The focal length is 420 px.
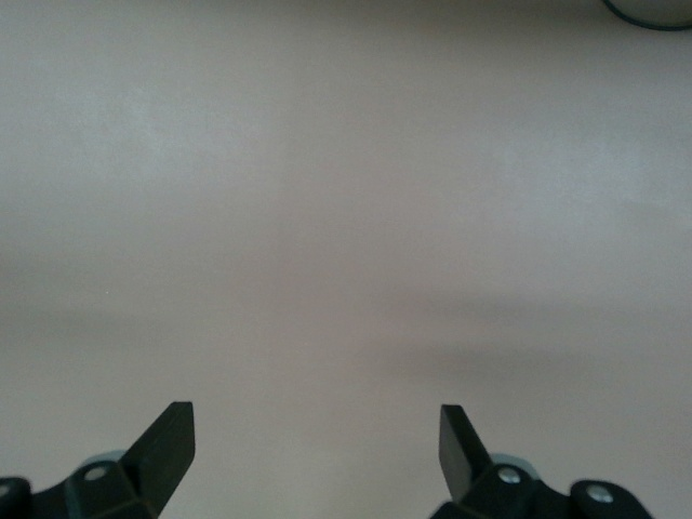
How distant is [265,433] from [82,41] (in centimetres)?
57.4

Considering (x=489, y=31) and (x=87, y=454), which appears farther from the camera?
(x=87, y=454)

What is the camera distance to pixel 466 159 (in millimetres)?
559

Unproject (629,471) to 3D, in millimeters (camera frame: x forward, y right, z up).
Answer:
(633, 429, -322)

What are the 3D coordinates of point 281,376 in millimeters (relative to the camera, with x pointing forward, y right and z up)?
(596, -96, -165)

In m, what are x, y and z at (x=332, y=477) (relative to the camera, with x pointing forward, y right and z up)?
(0.622, -0.024, -0.323)

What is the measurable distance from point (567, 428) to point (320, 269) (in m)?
0.439

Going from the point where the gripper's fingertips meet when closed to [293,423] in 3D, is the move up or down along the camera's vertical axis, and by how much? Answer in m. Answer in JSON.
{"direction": "down", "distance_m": 0.176}

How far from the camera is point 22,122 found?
532mm

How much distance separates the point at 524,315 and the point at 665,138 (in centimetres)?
30.5

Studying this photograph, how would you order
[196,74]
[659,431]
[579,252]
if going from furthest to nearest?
[659,431], [579,252], [196,74]

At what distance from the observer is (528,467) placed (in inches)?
24.72

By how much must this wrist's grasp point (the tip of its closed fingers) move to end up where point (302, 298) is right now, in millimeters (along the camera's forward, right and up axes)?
(416, -54, 7)

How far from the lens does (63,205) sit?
0.549 meters

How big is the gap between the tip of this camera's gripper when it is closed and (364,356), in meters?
0.439

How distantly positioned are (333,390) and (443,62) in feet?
1.548

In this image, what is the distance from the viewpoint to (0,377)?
0.580 metres

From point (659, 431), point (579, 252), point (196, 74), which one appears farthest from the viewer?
point (659, 431)

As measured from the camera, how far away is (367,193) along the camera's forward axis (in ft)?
1.841

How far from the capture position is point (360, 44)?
53.3 cm

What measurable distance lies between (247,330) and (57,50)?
43.0cm

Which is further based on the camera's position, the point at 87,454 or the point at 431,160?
the point at 87,454

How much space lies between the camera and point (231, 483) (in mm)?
618

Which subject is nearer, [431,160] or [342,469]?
[431,160]

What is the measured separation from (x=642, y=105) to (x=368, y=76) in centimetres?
37.2

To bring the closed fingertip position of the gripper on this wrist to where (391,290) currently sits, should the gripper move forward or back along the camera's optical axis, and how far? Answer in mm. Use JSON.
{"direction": "forward", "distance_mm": 419}

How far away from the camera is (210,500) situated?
62.1cm
